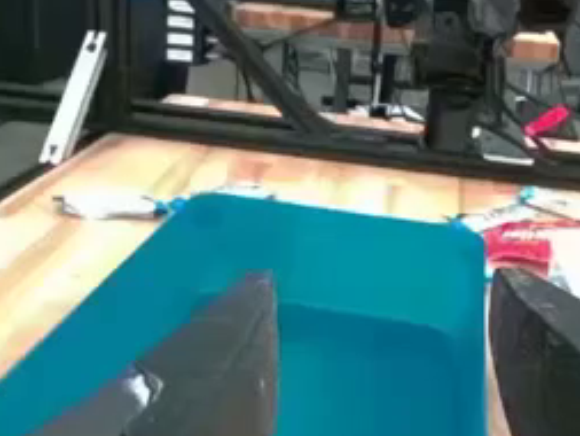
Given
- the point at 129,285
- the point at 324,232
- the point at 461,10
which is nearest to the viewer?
the point at 129,285

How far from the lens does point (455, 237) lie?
17.74 inches

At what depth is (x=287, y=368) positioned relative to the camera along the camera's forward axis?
1.385 ft

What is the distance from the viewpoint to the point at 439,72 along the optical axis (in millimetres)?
709

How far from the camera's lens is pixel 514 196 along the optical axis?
0.705 meters

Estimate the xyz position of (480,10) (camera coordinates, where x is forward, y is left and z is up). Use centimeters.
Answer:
(52.4, -13.8, 14.9)

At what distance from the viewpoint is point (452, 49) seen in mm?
684

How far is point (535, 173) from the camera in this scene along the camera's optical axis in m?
0.729

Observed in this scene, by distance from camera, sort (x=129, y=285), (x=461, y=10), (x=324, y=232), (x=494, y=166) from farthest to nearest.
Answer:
(x=494, y=166) > (x=461, y=10) > (x=324, y=232) > (x=129, y=285)

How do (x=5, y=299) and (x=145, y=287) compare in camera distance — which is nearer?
(x=145, y=287)

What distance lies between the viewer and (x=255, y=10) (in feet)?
5.811

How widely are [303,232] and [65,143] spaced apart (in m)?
0.341

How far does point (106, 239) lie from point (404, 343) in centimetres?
24.0

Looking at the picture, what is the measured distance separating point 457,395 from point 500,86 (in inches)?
15.64

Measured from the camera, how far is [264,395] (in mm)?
88

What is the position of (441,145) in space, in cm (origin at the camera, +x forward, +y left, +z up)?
(74.2, -15.3, 7.3)

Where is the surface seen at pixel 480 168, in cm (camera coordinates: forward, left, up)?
(73.8, -19.2, 5.0)

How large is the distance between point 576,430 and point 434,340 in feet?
1.257

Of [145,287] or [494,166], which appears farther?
[494,166]

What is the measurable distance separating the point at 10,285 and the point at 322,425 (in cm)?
23.5

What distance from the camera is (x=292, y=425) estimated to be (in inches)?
14.82

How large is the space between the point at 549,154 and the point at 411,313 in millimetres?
365
